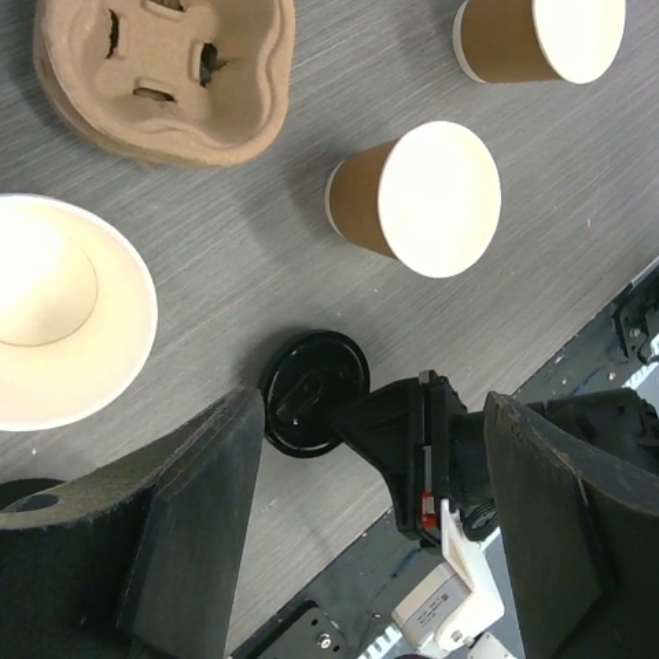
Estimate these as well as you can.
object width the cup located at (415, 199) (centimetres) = 10
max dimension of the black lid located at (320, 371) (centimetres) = 9
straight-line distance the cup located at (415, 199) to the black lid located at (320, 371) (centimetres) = 14
